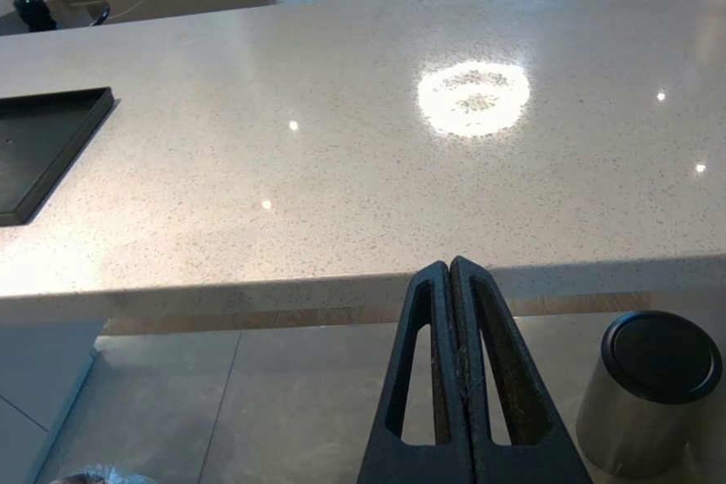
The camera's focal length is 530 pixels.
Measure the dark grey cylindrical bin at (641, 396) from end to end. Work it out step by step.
Real size ≈ 34.9 cm
Endpoints: (605, 470), (681, 317)
Size in pixels = √((681 − 605)² + (470 − 317)²) = 171 px
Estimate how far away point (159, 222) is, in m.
0.497
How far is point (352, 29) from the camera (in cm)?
72.9
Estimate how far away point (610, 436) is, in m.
1.022
